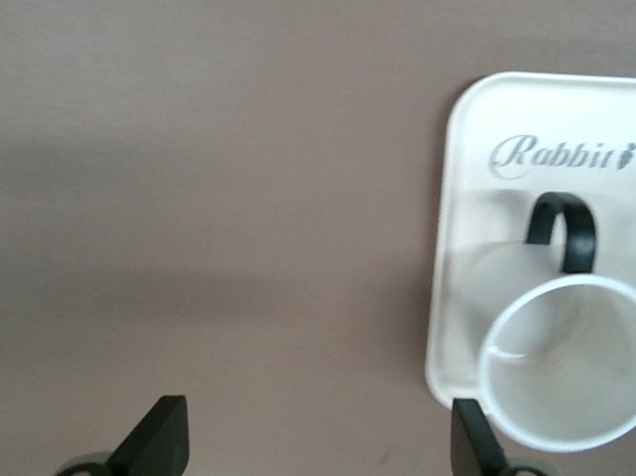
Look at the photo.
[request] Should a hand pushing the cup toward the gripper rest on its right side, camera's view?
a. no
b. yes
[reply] b.
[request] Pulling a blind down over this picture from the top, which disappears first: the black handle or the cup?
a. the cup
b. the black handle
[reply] b.
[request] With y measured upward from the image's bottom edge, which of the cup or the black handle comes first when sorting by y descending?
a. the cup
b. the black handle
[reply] b.
